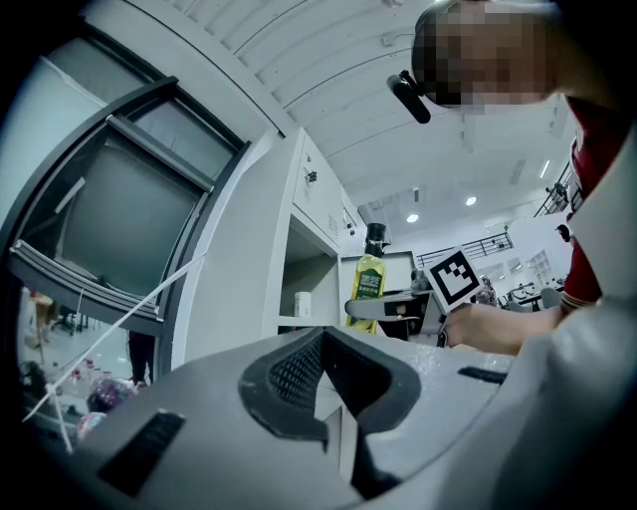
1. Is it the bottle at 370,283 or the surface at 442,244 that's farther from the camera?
surface at 442,244
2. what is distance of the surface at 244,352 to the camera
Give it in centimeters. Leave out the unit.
6.4
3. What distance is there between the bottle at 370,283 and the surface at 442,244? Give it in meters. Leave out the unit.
6.747
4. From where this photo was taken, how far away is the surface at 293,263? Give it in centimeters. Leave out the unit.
63.7
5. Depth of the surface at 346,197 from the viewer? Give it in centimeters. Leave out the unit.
80.7
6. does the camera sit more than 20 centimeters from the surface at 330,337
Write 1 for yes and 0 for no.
0
